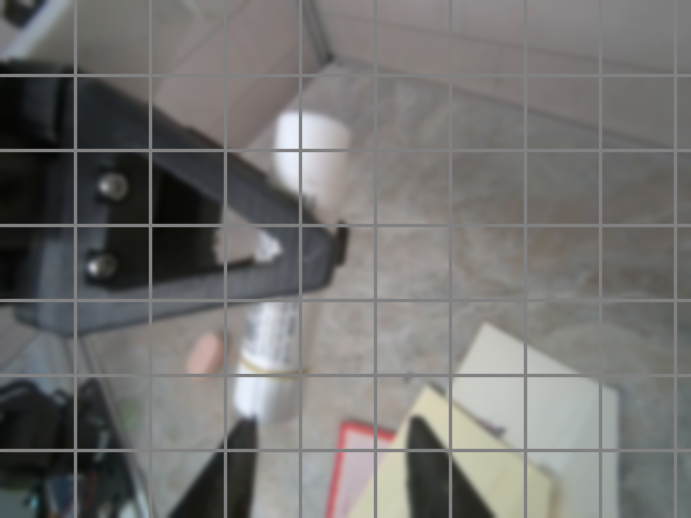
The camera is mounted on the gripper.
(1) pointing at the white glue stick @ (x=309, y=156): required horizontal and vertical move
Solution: left: 0.3 cm / up: 6.8 cm
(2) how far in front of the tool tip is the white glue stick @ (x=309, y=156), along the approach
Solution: around 3.8 cm
